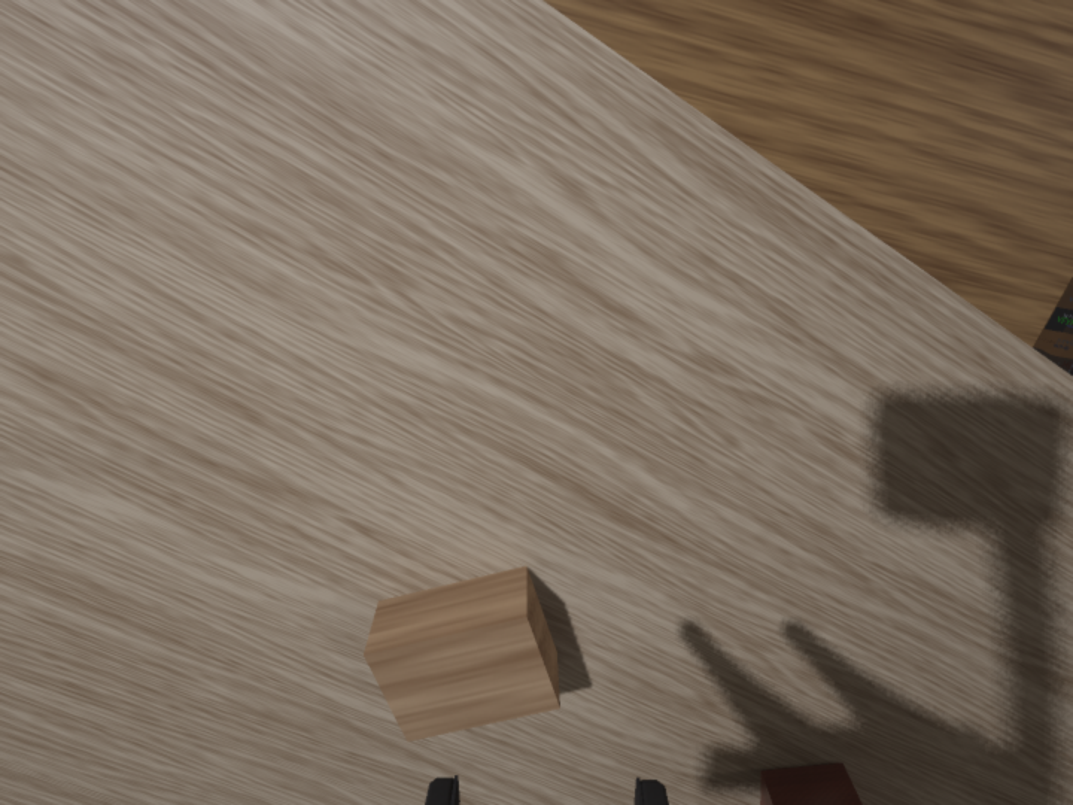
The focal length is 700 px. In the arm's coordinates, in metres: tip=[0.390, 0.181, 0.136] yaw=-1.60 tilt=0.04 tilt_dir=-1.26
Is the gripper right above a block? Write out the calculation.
Block: pixel (464, 655)
Where the gripper would land: (534, 435)
Error right in the image ≈ -0.026 m
Error up in the image ≈ -0.072 m
Image right, in the arm's axes = (cos(yaw), sin(yaw)) = (cos(-1.60), sin(-1.60)) = (-0.029, -1.000)
Image up, in the arm's axes = (-sin(yaw), cos(yaw)) = (1.000, -0.029)
Move = error right × image right + error up × image up = -0.026 × (-0.029, -1.000) + (-0.072) × (1.000, -0.029) = (-0.071, 0.028) m
New position = tip + move = (0.390, 0.181) + (-0.071, 0.028) = (0.319, 0.209) m
Distance to move = √((-0.071)² + 0.028²) = 0.076 m
Lined up (within 0.02 m)? 0.076 ≥ 0.02, so no
